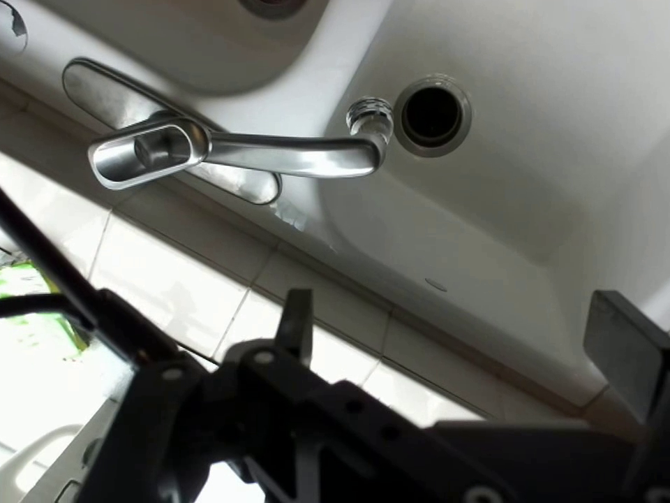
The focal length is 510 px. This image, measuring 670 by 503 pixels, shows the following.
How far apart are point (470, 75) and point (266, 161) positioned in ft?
1.206

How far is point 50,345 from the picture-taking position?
615mm

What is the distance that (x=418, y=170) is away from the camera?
2.583 feet

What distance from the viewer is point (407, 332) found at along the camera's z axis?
0.591 m

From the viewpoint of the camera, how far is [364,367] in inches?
21.38

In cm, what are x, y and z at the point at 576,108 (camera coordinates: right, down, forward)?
(33.7, -19.9, 70.4)

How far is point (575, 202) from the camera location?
2.501 ft

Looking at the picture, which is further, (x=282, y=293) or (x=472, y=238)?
(x=472, y=238)

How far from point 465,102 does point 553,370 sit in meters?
0.386

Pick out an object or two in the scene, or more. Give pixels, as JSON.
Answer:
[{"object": "thick black cable", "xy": [5, 199]}]

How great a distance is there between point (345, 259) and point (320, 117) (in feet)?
0.536

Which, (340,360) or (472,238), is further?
(472,238)

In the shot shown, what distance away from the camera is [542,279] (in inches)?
30.22

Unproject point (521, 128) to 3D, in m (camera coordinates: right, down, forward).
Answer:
(0.270, -0.178, 0.733)

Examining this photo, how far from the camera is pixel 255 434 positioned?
4.62 inches

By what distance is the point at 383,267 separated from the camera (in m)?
0.591

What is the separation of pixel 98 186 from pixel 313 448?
0.514 meters

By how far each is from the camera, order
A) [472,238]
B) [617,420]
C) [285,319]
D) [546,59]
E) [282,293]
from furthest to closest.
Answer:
1. [472,238]
2. [546,59]
3. [617,420]
4. [282,293]
5. [285,319]
